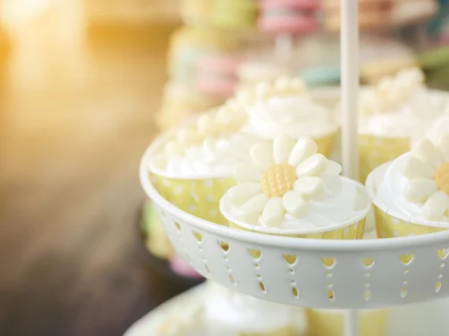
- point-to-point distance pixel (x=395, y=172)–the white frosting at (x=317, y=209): 4 cm
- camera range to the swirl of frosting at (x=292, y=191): 42 cm
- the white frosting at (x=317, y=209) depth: 42 cm
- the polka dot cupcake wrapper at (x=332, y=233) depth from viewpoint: 41 cm
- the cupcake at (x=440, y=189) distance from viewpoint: 42 cm
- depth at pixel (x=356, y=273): 39 cm
